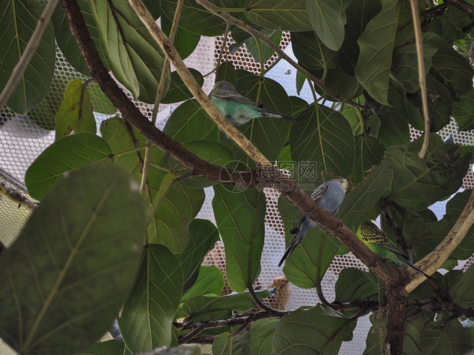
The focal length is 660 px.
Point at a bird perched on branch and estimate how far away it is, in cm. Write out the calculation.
Location: (324, 201)
Edge pixels: (278, 265), (343, 178)
Size in pixels = sqrt((343 - 278)^2 + (265 - 178)^2) = 109 px
Real size ≈ 18.3 cm
Distance from the camera = focal length * real size / size in pixels = 660 * 18.3 / 109 = 110.8 cm
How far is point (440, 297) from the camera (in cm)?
111.8
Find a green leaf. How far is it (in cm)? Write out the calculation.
Location: (241, 233)
Edge pixels: (237, 192), (245, 288)
Size in pixels = sqrt((245 - 237)^2 + (288 - 192)^2) = 96 px
Real size ≈ 16.1 cm
Distance from the camera = focal length * real size / size in pixels = 660 * 16.1 / 96 = 110.7 cm
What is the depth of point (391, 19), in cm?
100.3
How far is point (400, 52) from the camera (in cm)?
105.0
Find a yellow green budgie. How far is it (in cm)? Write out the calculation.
Location: (383, 245)
Edge pixels: (358, 226), (429, 277)
Size in pixels = sqrt((429 - 358)^2 + (277 - 226)^2) = 87 px
Real size ≈ 15.5 cm
Distance from the camera = focal length * real size / size in pixels = 660 * 15.5 / 87 = 117.6 cm
